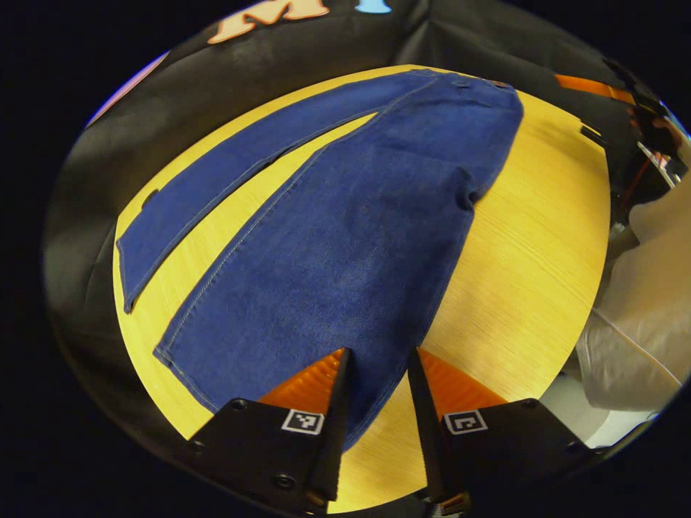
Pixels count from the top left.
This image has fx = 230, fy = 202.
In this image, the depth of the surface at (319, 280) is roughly 17.4cm.
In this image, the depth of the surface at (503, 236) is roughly 15.6cm.
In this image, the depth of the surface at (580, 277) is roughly 12.4cm.
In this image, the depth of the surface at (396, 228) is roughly 18.2cm.
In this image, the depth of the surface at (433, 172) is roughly 20.0cm.
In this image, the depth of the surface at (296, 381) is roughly 9.9cm.
